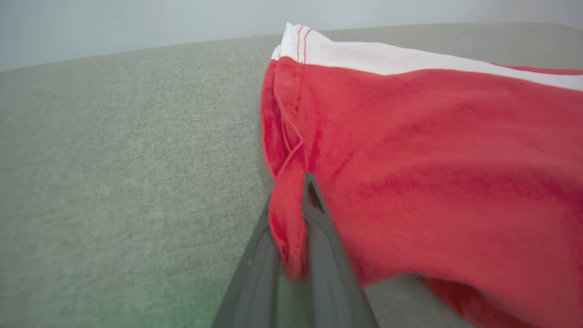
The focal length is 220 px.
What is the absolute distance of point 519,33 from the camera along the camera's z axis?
0.703 feet

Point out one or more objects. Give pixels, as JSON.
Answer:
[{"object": "cushion", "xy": [114, 182]}, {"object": "shorts", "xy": [432, 159]}]
